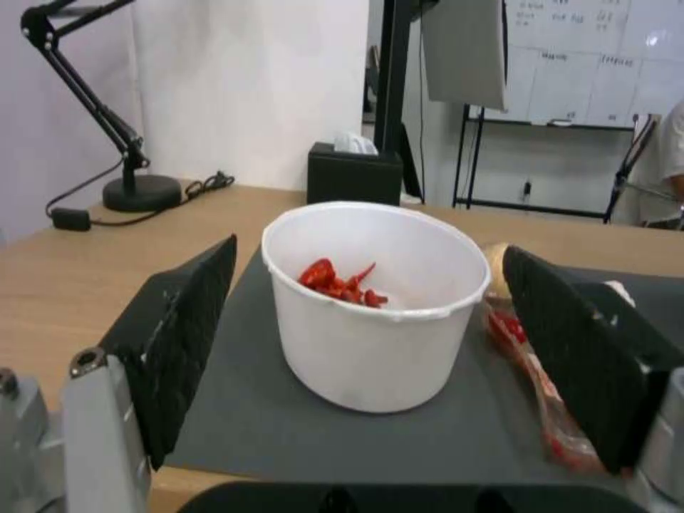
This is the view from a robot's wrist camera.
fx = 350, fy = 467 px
I want to know how far the spot at pixel [152, 241] is from the camera.
a: 55.0 cm
b: 34.7 cm
c: 21.8 cm
Answer:
a
Quick sanity check: the spot at pixel [473, 464] more than 54 cm out from the camera?
a: No
b: Yes
Answer:
a
Of the two, the spot at pixel [61, 365] and the spot at pixel [635, 394], which one is farther back?
a: the spot at pixel [61, 365]
b: the spot at pixel [635, 394]
Answer:
a
Please report the distance between the lens and the spot at pixel [197, 62].
a: 370.9 cm
b: 170.4 cm
c: 78.3 cm
Answer:
c
